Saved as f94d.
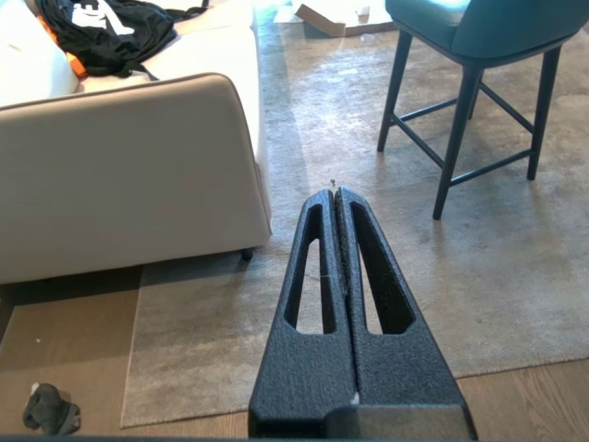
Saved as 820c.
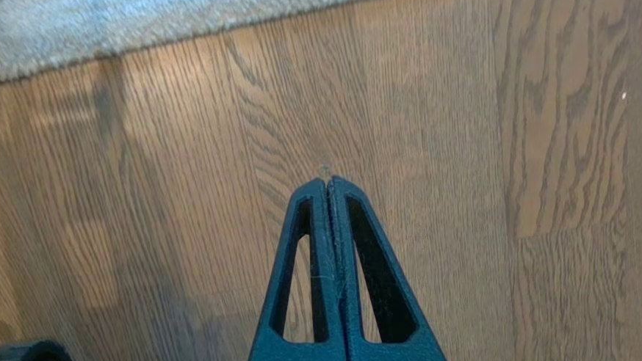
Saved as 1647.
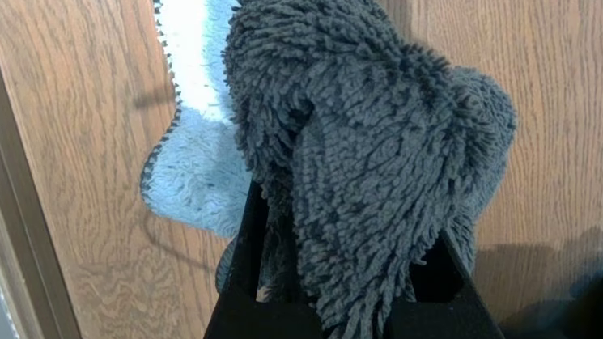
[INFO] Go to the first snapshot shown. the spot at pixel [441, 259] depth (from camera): 122.6cm
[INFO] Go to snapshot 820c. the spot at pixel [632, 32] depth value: 47.3cm
